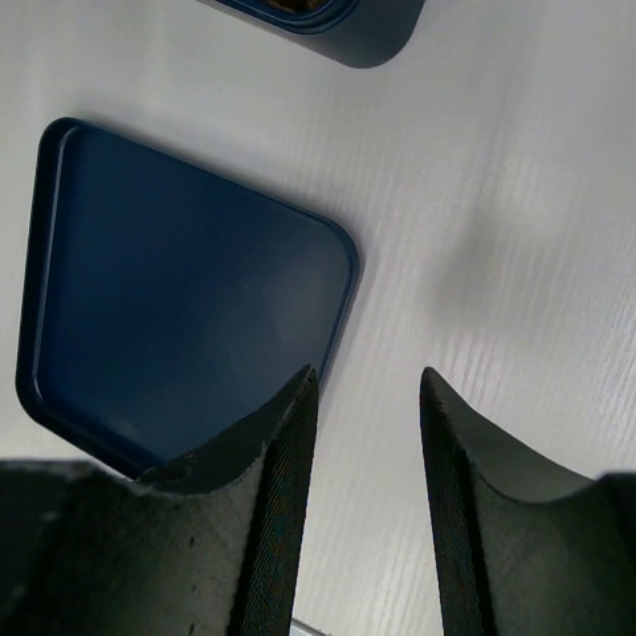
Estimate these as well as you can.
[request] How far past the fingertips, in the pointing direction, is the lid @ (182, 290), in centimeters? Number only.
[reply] 10.1
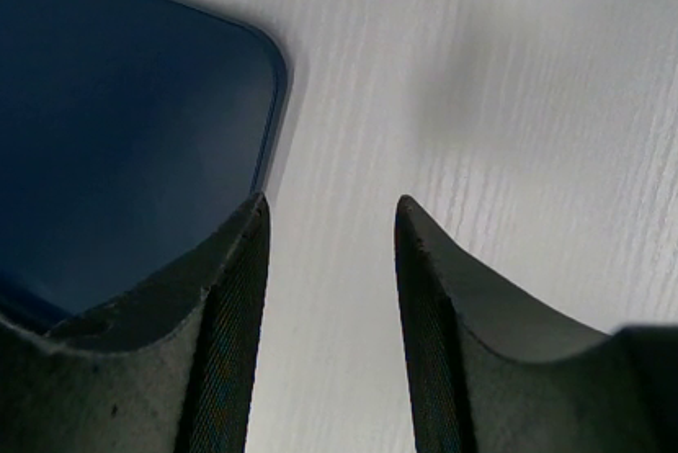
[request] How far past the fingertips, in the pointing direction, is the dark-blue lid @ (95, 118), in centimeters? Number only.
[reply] 10.8
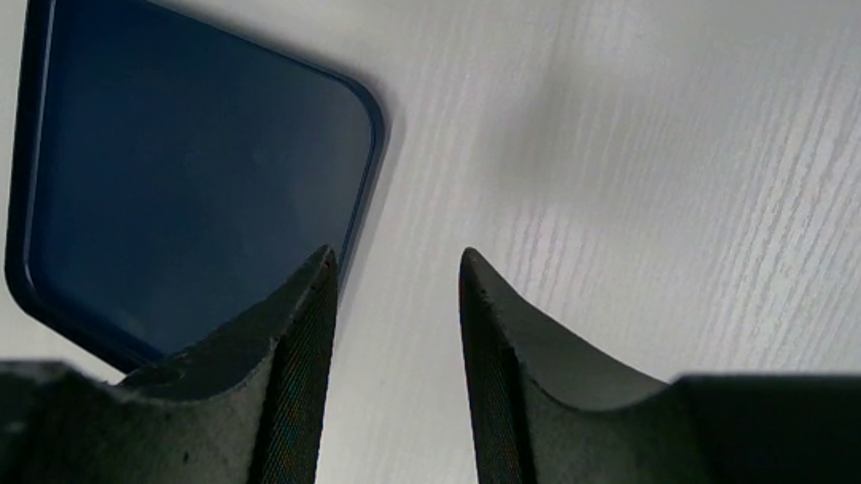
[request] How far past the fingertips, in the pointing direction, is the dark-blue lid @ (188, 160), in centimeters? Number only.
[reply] 10.9
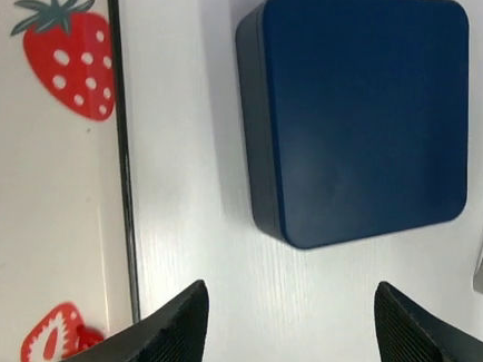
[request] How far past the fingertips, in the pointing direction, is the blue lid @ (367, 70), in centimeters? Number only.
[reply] 22.5
